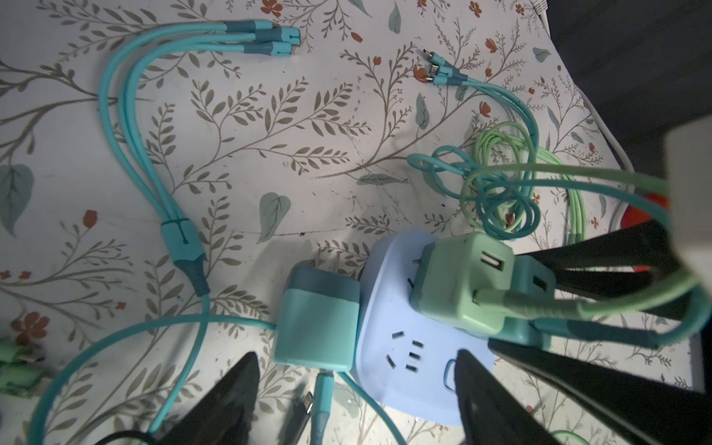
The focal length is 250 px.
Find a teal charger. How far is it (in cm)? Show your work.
Pixel: (317, 320)
Edge pixels: (279, 313), (357, 324)
Apparent size = √((357 − 279)² + (324 − 313)²) = 79 px
True size ≈ 4.1 cm
Depth = focal length × true size / apparent size = 250 × 4.1 / 79 = 13.0 cm
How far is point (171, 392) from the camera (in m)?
0.120
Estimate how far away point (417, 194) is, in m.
0.201
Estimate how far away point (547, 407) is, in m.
0.213
